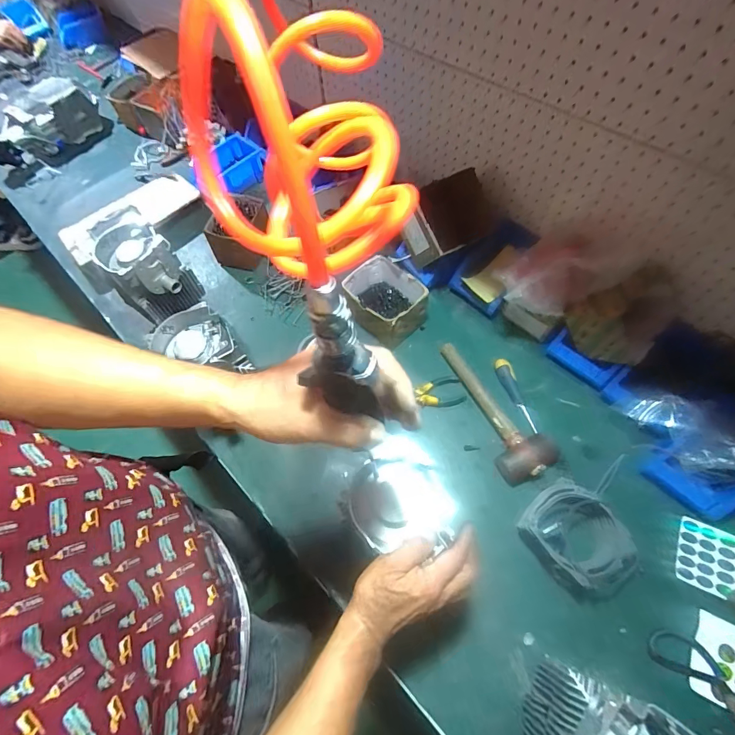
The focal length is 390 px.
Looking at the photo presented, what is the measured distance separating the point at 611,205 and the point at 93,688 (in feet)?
2.787

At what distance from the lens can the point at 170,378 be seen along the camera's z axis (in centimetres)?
30.2

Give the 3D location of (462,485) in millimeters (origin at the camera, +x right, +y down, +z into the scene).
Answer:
(170, 209, 694)

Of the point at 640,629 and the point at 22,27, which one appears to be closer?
the point at 640,629

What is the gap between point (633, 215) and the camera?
2.136 feet

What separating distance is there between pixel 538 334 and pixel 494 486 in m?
0.308

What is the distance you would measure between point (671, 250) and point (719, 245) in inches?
2.38

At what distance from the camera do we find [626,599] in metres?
0.575

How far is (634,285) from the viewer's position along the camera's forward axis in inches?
27.47

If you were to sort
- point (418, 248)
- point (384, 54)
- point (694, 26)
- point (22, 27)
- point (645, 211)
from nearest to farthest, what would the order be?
point (384, 54) < point (694, 26) < point (645, 211) < point (418, 248) < point (22, 27)

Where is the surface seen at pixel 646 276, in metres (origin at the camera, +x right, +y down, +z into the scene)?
(0.484, -0.158, 0.678)

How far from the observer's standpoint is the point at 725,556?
59.9 cm

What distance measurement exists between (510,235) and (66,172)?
1232 millimetres

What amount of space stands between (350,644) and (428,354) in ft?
1.757

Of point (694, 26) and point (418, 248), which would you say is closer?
point (694, 26)

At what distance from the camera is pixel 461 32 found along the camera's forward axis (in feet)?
1.031

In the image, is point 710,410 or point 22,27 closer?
point 710,410

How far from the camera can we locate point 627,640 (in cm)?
55.8

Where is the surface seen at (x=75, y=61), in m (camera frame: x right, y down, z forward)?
(-1.002, -1.048, 1.338)

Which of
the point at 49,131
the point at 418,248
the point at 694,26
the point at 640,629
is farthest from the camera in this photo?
the point at 49,131

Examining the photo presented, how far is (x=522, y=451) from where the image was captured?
2.132 ft

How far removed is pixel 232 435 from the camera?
2.423 feet

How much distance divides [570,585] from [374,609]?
363 millimetres
